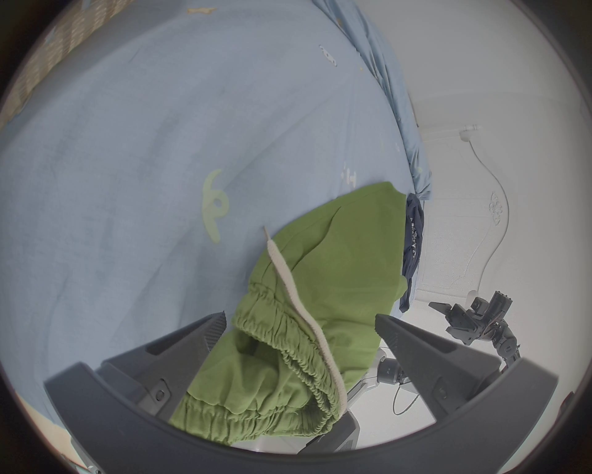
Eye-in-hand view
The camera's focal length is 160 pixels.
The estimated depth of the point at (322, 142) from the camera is 18.4 cm.
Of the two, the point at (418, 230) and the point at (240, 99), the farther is the point at (418, 230).
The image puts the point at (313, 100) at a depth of 16.9 cm.
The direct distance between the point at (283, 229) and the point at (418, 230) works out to 61.8 cm.
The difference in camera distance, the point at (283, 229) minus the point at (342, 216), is -5.4 cm.
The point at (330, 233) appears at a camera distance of 18.3 cm.
